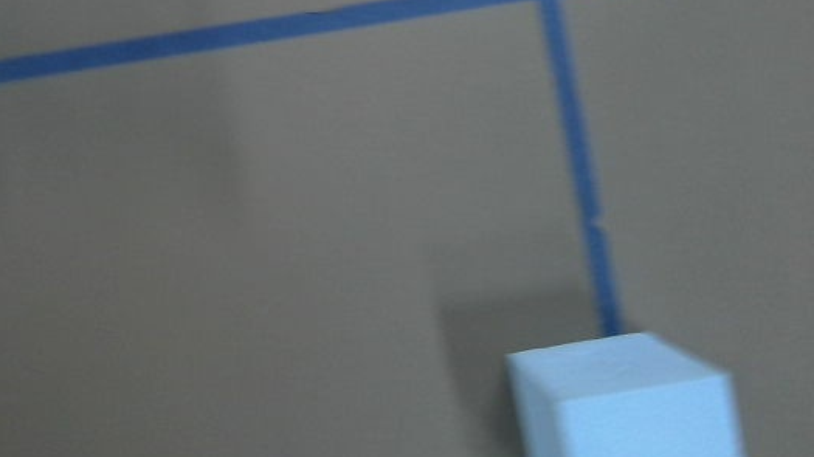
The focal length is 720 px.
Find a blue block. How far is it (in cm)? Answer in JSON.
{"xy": [630, 422], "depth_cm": 24.8}
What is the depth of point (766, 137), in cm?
30.9
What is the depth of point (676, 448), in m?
0.25
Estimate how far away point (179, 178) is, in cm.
30.8
